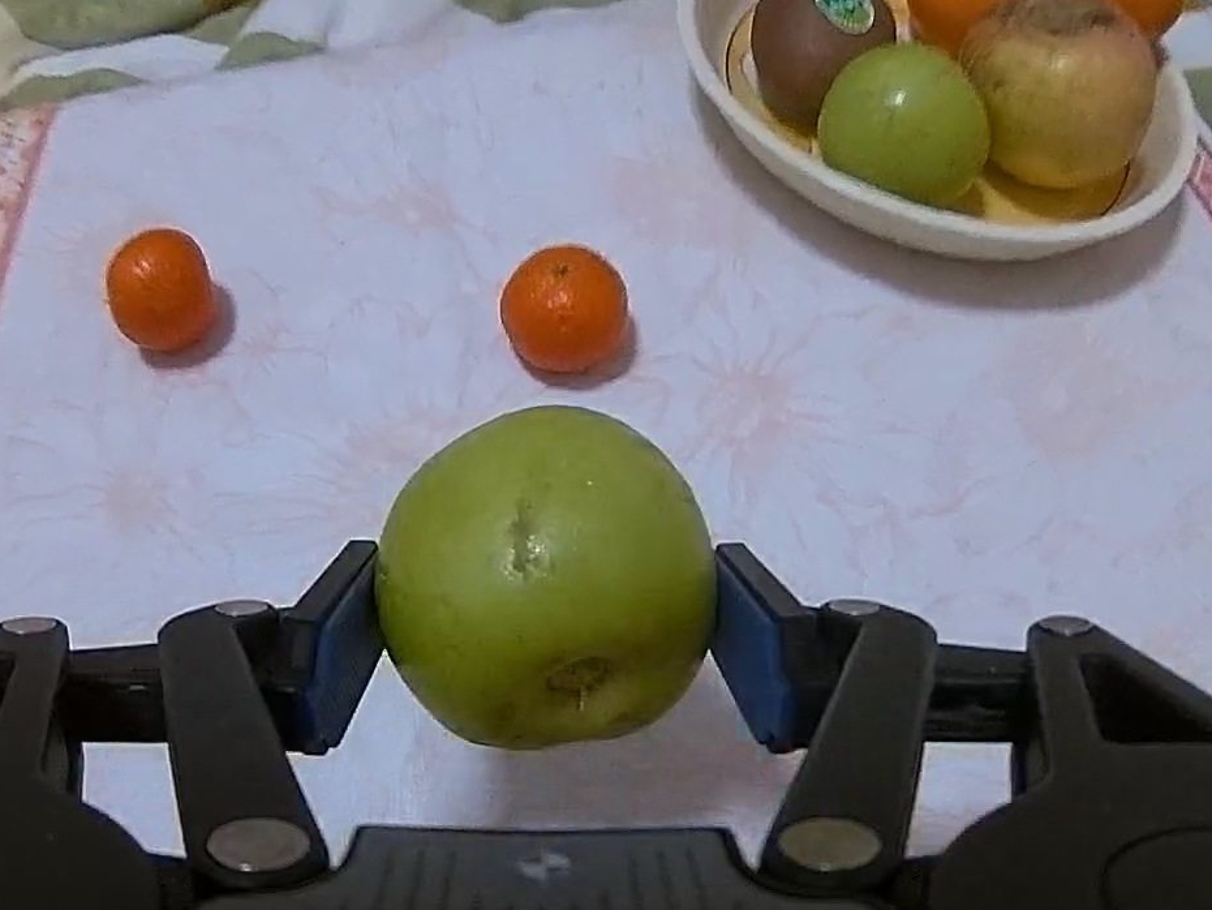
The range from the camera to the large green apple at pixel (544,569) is 12 cm.
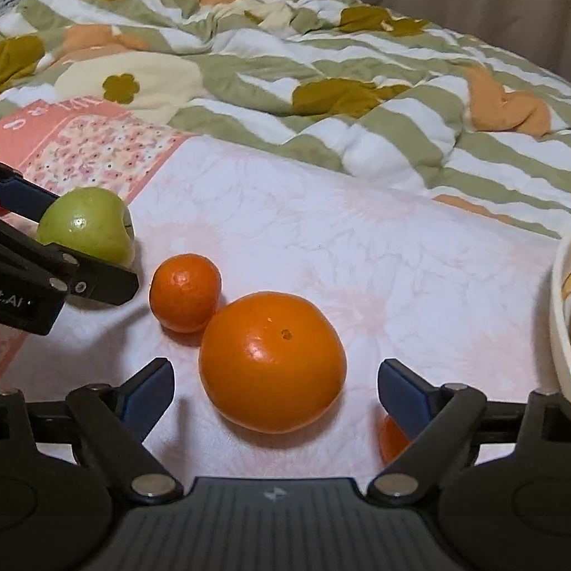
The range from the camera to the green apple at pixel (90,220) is 18 cm.
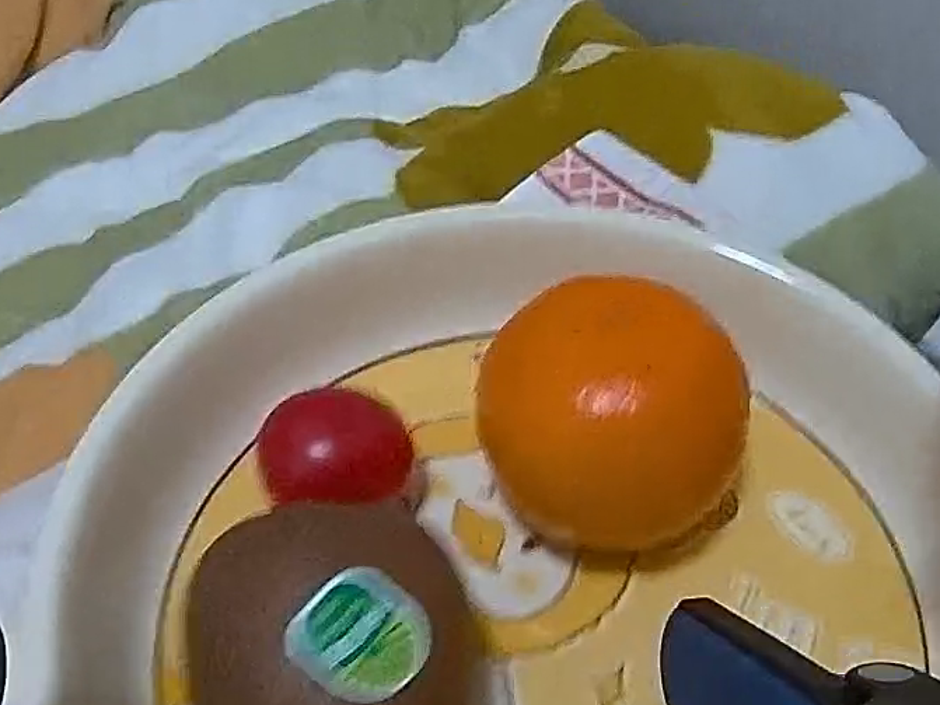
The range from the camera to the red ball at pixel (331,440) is 21 cm.
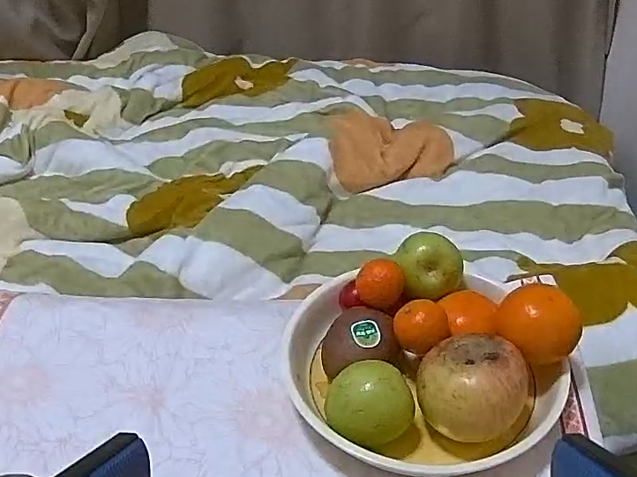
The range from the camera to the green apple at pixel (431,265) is 48 cm.
